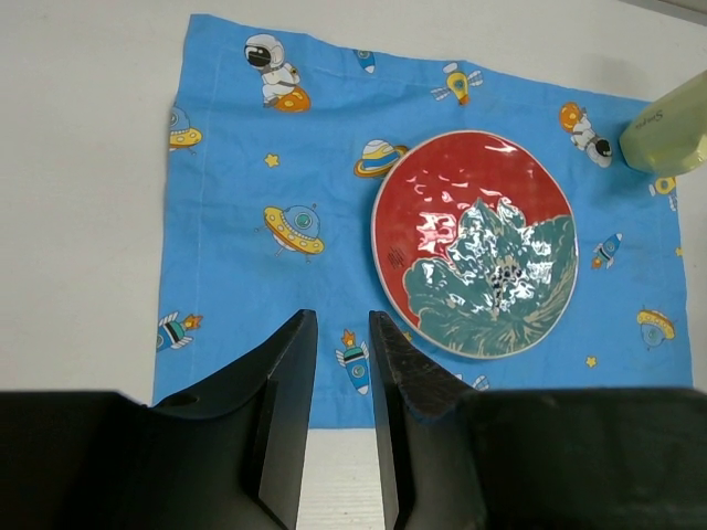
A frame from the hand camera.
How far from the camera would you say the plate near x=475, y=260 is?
Around 411 millimetres
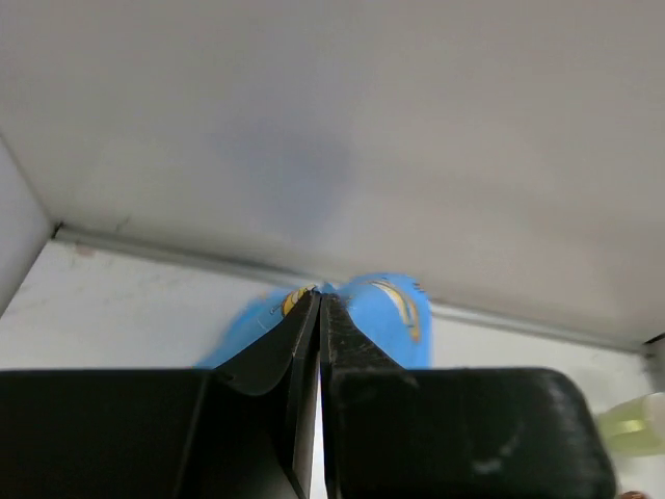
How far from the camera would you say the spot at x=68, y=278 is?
Around 610 millimetres
